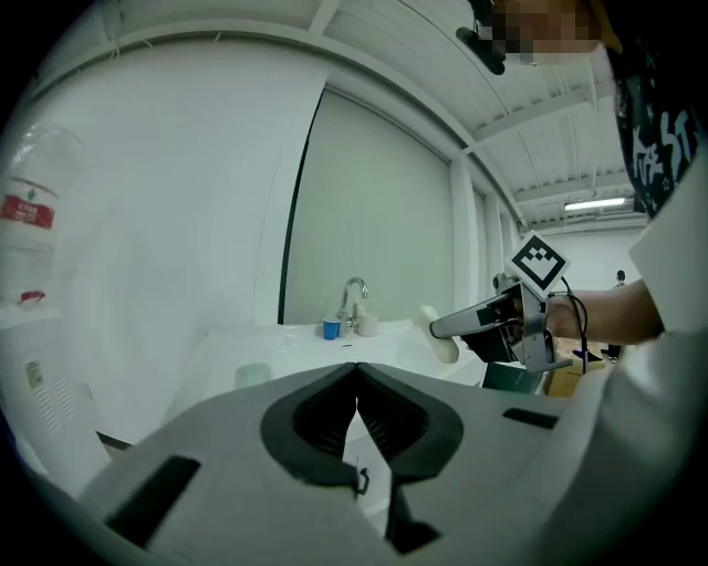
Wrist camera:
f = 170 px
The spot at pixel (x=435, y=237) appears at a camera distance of 138.3 centimeters.
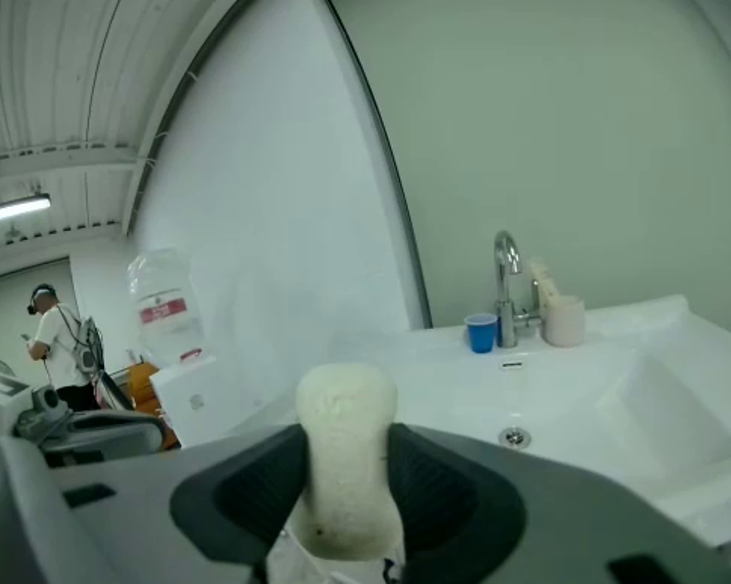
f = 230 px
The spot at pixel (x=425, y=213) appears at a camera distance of 71.0 centimeters.
